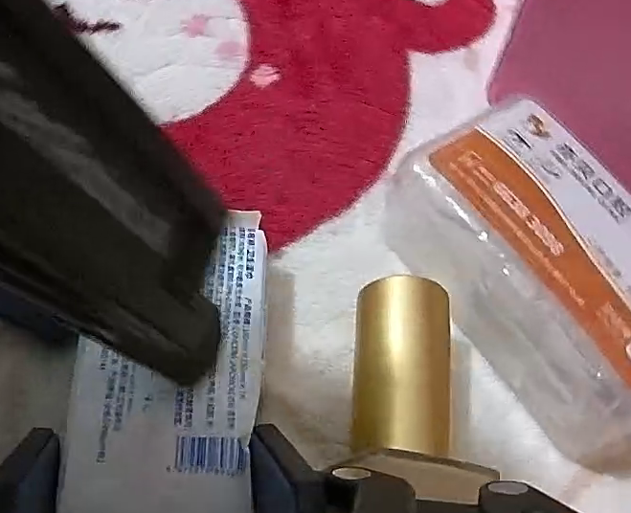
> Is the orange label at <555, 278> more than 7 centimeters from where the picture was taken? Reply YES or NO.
YES
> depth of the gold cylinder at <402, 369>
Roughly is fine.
approximately 15 centimeters
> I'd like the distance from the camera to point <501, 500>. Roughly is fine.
approximately 9 centimeters
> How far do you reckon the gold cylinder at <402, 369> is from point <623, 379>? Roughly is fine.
approximately 5 centimeters
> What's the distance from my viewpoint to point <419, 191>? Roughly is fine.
approximately 18 centimeters
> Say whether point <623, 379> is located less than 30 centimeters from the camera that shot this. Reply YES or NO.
YES
